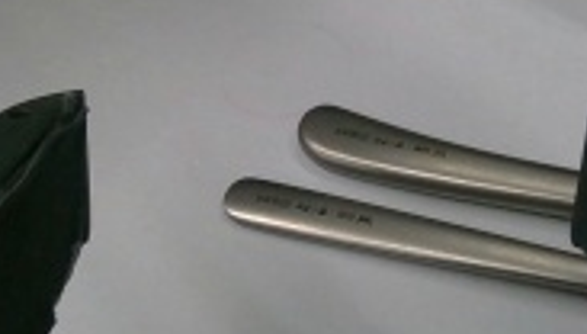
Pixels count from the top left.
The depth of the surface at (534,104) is 0.182 m.
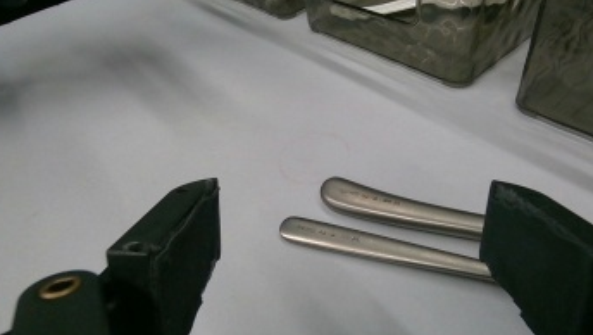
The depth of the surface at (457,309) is 0.133 m.
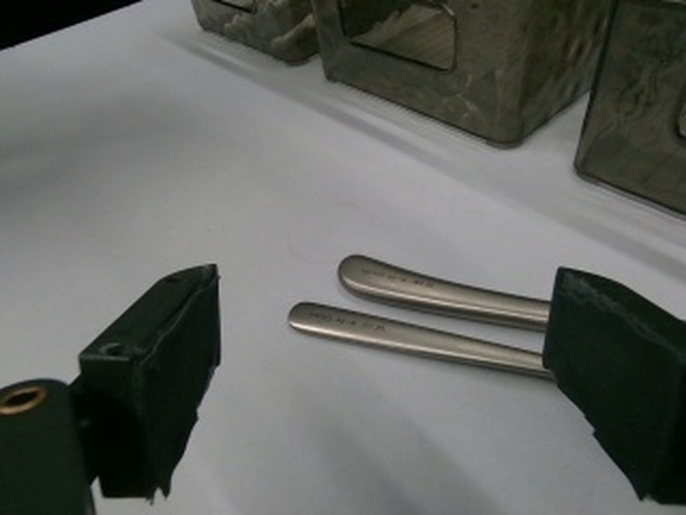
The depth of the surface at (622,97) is 0.177 m.
